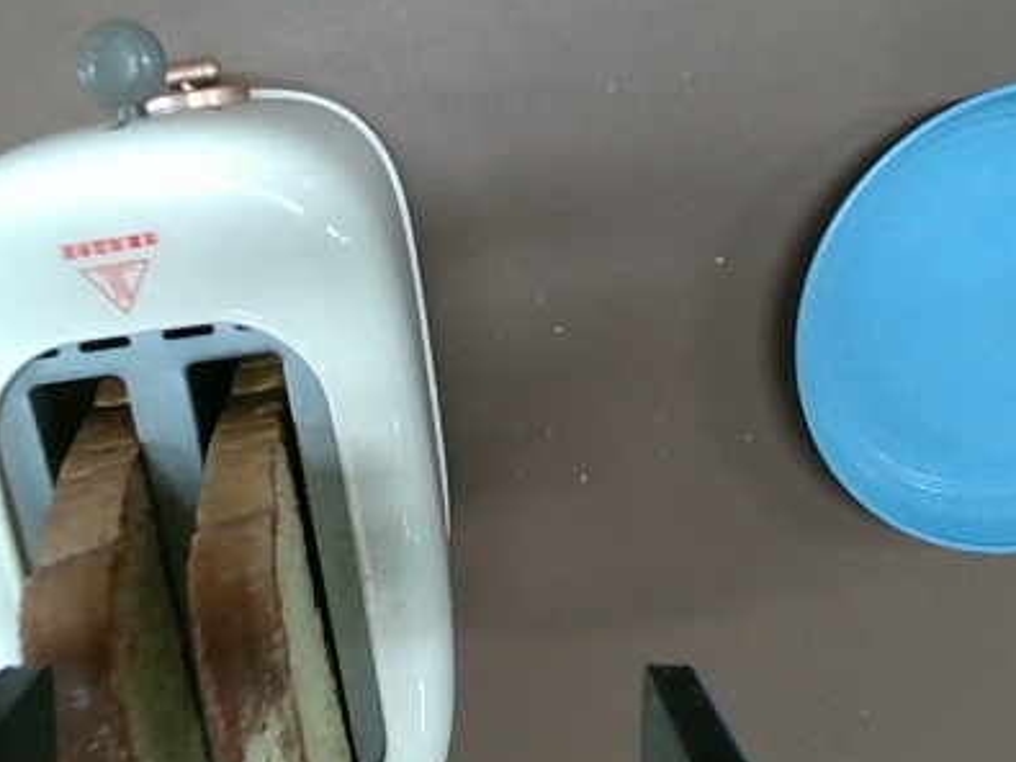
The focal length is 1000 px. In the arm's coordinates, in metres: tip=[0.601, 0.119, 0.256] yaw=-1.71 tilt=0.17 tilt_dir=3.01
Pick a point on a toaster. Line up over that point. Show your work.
Toaster: at (186, 235)
Going straight down, the gripper lands at: (373, 450)
Gap right in the picture ~ -0.043 m
Gap up in the picture ~ 0.058 m
Picture right, in the arm's axes = (cos(yaw), sin(yaw)) = (cos(-1.71), sin(-1.71)) = (-0.139, -0.990)
Picture up, in the arm's axes = (-sin(yaw), cos(yaw)) = (0.990, -0.139)
Move = gap right * picture right + gap up * picture up = -0.043 * (-0.139, -0.990) + 0.058 * (0.990, -0.139) = (0.063, 0.035) m
Goal = tip + move = (0.601, 0.119) + (0.063, 0.035) = (0.664, 0.154) m
Length of the move = sqrt(0.063**2 + 0.035**2) = 0.072 m
Lined up before moving (within 0.02 m)? 0.072 >= 0.02, so no
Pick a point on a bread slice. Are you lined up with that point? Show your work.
Bread slice: at (261, 639)
Going straight down, the gripper lands at: (373, 450)
Gap right in the picture ~ -0.022 m
Gap up in the picture ~ -0.016 m
Picture right, in the arm's axes = (cos(yaw), sin(yaw)) = (cos(-1.71), sin(-1.71)) = (-0.139, -0.990)
Picture up, in the arm's axes = (-sin(yaw), cos(yaw)) = (0.990, -0.139)
Move = gap right * picture right + gap up * picture up = -0.022 * (-0.139, -0.990) + (-0.016) * (0.990, -0.139) = (-0.013, 0.024) m
Goal = tip + move = (0.601, 0.119) + (-0.013, 0.024) = (0.588, 0.143) m
Length of the move = sqrt((-0.013)**2 + 0.024**2) = 0.027 m
Lined up (within 0.02 m)? 0.027 >= 0.02, so no
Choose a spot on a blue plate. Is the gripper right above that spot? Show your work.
Blue plate: at (1014, 323)
Going straight down, the gripper lands at: (373, 450)
Gap right in the picture ~ 0.265 m
Gap up in the picture ~ -0.017 m (measured parallel to the ground, though from here the point appears above the landing spot)
Picture right, in the arm's axes = (cos(yaw), sin(yaw)) = (cos(-1.71), sin(-1.71)) = (-0.139, -0.990)
Picture up, in the arm's axes = (-sin(yaw), cos(yaw)) = (0.990, -0.139)
Move = gap right * picture right + gap up * picture up = 0.265 * (-0.139, -0.990) + (-0.017) * (0.990, -0.139) = (-0.054, -0.260) m
Goal = tip + move = (0.601, 0.119) + (-0.054, -0.260) = (0.547, -0.141) m
Length of the move = sqrt((-0.054)**2 + (-0.260)**2) = 0.266 m
Lined up (within 0.02 m)? 0.266 >= 0.02, so no
